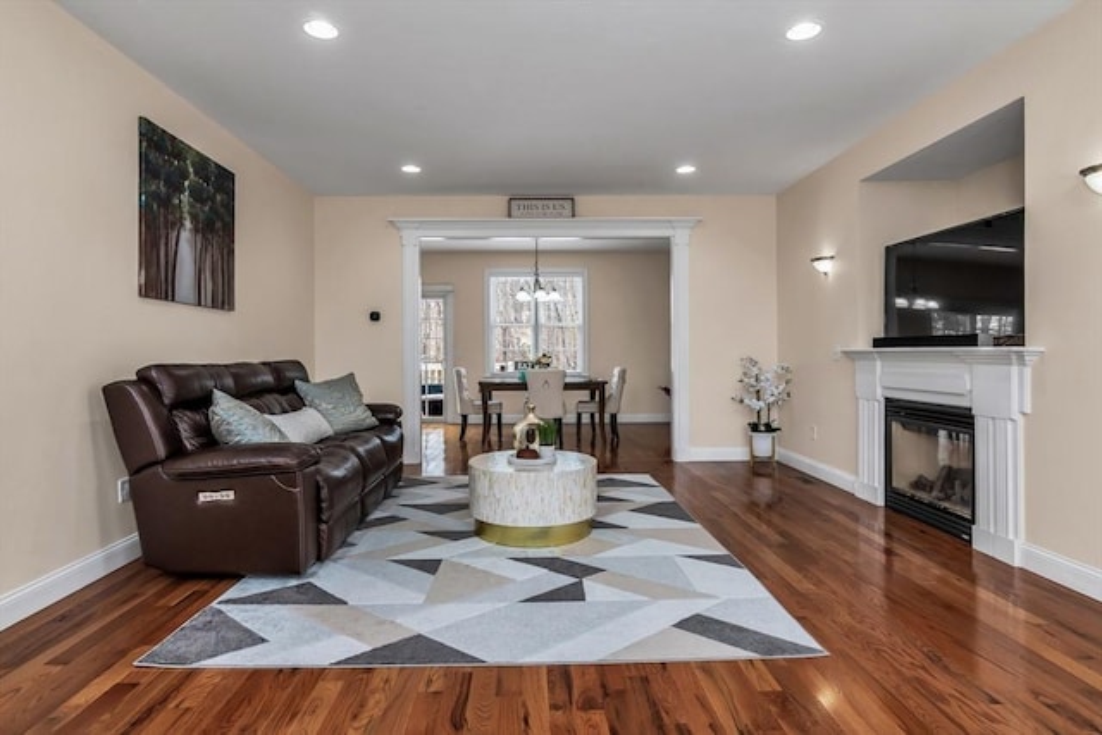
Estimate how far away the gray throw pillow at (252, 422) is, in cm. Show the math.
Edges: (210, 403), (289, 441)
Actual size ≈ 43.2 cm
Size in pixels = sqrt((289 - 210)^2 + (441 - 403)^2) = 88 px
Focal length ≈ 630 px
Distance = focal length * actual size / size in pixels = 630 * 43.2 / 88 = 309.3 cm
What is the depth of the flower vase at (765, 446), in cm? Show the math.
Edges: (772, 429), (772, 465)
Actual size ≈ 32.7 cm
Size in pixels = 465 - 429 = 36 px
Distance = focal length * actual size / size in pixels = 630 * 32.7 / 36 = 572.2 cm
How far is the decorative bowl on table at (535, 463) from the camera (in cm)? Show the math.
Edges: (508, 462), (556, 461)
Actual size ≈ 26.4 cm
Size in pixels = sqrt((556 - 508)^2 + (462 - 461)^2) = 48 px
Distance = focal length * actual size / size in pixels = 630 * 26.4 / 48 = 346.5 cm
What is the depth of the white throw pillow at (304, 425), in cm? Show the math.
Edges: (267, 415), (333, 433)
Actual size ≈ 42.4 cm
Size in pixels = sqrt((333 - 267)^2 + (433 - 415)^2) = 68 px
Distance = focal length * actual size / size in pixels = 630 * 42.4 / 68 = 392.8 cm
